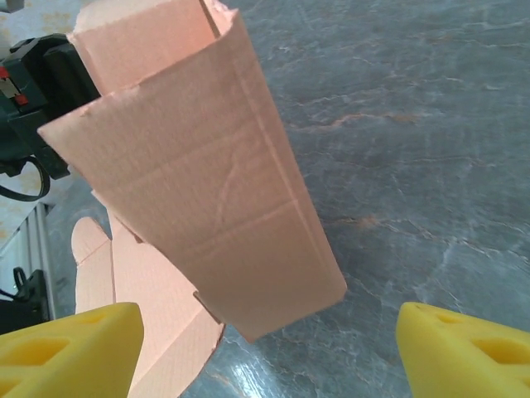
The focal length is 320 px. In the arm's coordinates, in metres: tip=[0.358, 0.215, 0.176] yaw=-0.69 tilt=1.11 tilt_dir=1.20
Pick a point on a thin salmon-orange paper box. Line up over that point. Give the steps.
Thin salmon-orange paper box: pixel (180, 148)
Going straight down, the gripper lands at: (401, 361)
Error right in the image: about 0.003 m
Error up in the image: about 0.031 m
Image right, in the arm's axes = (cos(yaw), sin(yaw)) = (cos(-0.69), sin(-0.69)) = (0.771, -0.637)
Image up, in the arm's axes = (-sin(yaw), cos(yaw)) = (0.637, 0.771)
Move = error right * image right + error up * image up = 0.003 * (0.771, -0.637) + 0.031 * (0.637, 0.771) = (0.022, 0.022) m
Target = tip + move = (0.358, 0.215) + (0.022, 0.022) = (0.380, 0.237) m
Distance to move = sqrt(0.022^2 + 0.022^2) = 0.031 m
Lined up before the move (within 0.02 m)? 0.031 >= 0.02, so no
